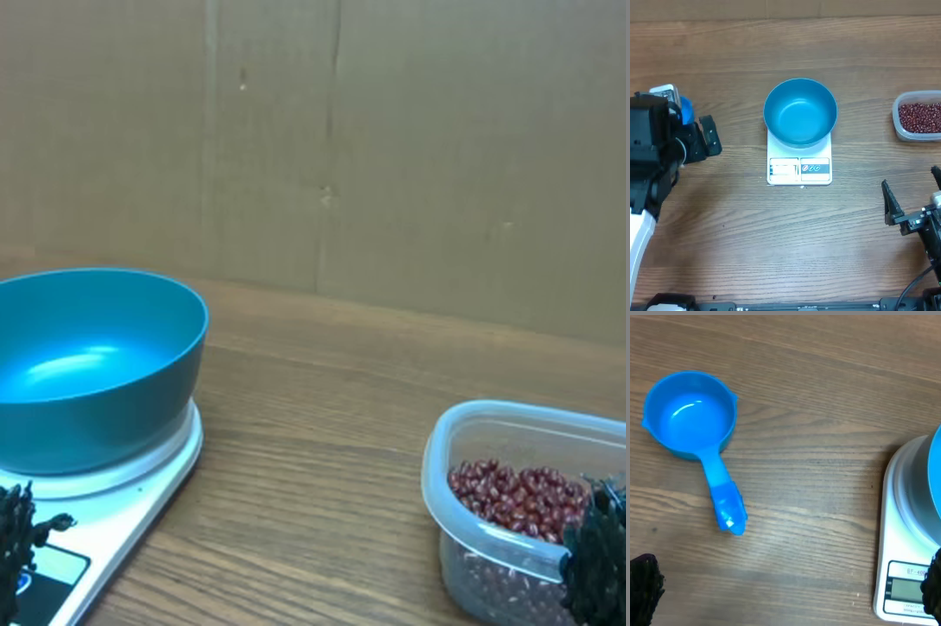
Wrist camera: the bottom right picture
On which side, left or right, of the fingers is the scoop near (690, 408)?
Left

By how much should the gripper move forward to bring its tips level with the scoop near (690, 408) (inches)? Roughly is fine. Write numbers in words.
Ten inches

